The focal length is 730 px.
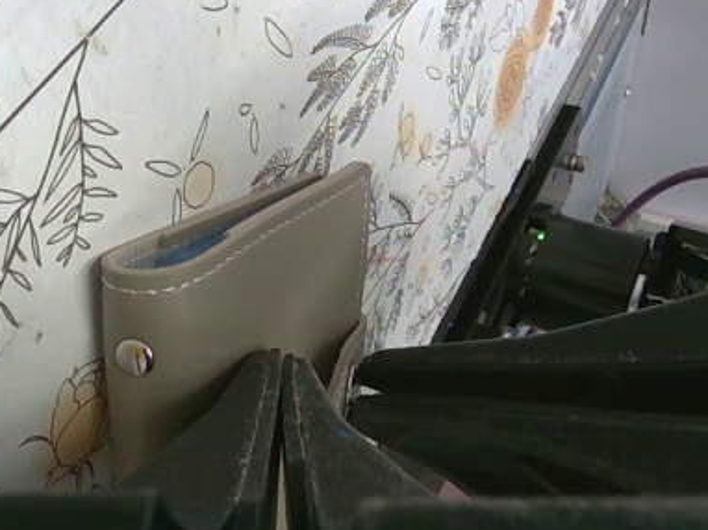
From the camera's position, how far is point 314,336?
16.5 cm

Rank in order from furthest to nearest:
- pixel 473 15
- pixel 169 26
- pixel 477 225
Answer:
pixel 477 225
pixel 473 15
pixel 169 26

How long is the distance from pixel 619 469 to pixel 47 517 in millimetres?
128

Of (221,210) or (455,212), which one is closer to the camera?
(221,210)

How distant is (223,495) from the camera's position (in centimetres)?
7.4

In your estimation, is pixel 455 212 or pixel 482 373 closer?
pixel 482 373

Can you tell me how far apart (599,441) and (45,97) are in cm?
11.6

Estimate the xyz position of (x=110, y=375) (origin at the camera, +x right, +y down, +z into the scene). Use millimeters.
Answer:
(-42, 19, 121)

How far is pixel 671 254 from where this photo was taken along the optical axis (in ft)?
1.194

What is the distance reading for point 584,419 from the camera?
0.482 ft

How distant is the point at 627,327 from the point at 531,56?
202 mm

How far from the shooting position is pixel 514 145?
34.7 centimetres

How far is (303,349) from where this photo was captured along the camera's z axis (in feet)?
0.528

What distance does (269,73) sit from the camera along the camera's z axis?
0.146 m

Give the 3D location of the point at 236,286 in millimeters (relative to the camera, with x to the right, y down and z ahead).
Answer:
(-21, 4, 129)

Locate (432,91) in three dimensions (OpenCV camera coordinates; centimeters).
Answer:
(2.4, -5.4, 23.1)

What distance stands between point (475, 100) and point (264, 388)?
0.187 m

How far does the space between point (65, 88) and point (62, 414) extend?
5.3 centimetres

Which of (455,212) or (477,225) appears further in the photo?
(477,225)

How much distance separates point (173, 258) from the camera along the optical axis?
0.123 m

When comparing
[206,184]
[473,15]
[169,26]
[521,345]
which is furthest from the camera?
[473,15]

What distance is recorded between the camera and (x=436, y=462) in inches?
6.41
